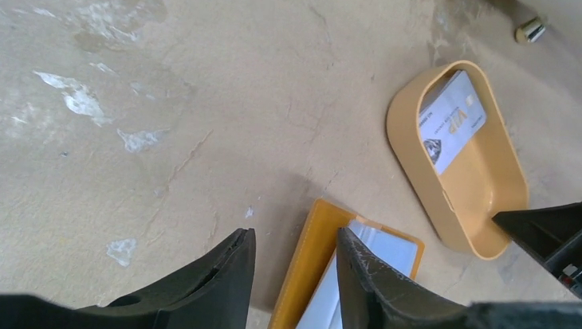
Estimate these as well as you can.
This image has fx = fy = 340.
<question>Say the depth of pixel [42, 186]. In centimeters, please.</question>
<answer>20.0 centimeters</answer>
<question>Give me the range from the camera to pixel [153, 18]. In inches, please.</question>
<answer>8.7 inches</answer>
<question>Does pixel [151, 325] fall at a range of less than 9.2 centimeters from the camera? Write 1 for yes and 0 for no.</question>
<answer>1</answer>
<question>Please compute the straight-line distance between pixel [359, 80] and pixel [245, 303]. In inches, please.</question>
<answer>8.7 inches</answer>
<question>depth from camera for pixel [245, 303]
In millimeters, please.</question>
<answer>120 millimeters</answer>
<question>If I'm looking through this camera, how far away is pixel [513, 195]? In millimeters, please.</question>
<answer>354 millimeters</answer>
